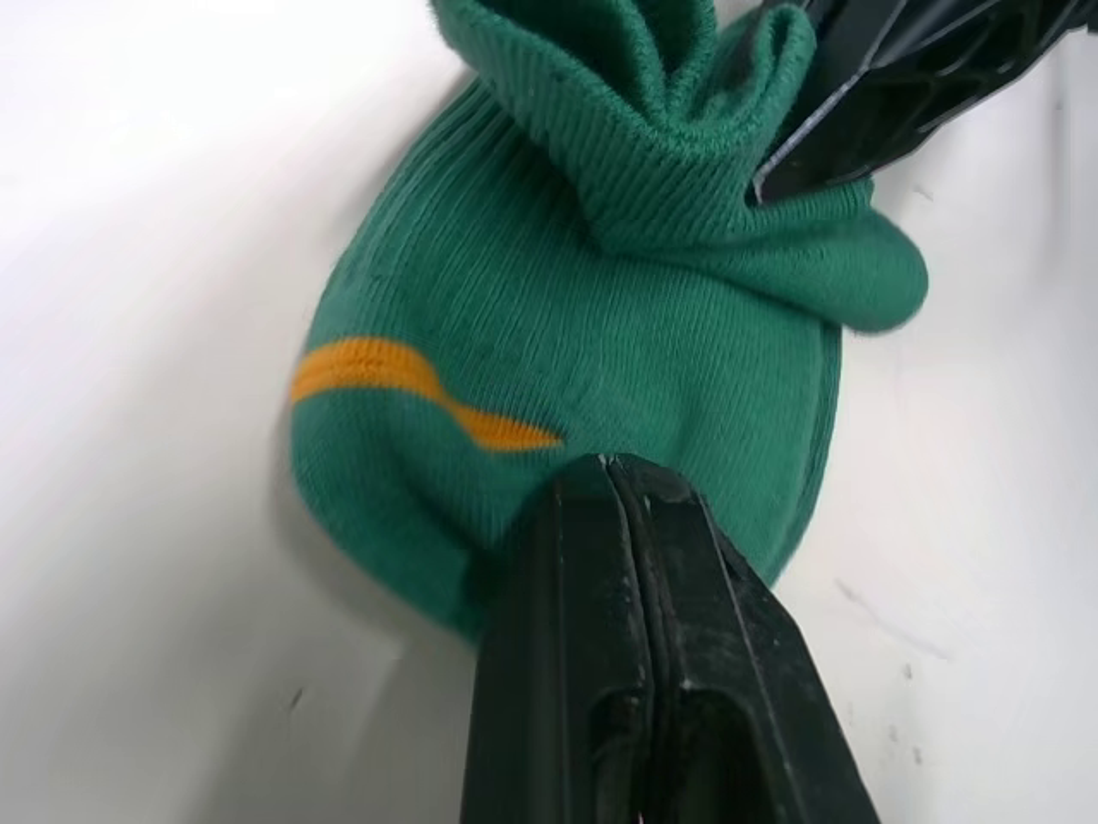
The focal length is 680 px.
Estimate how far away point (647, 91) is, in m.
0.077
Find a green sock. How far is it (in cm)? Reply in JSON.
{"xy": [561, 287], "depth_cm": 10.4}
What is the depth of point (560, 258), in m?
0.105
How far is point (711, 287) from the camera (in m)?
0.111
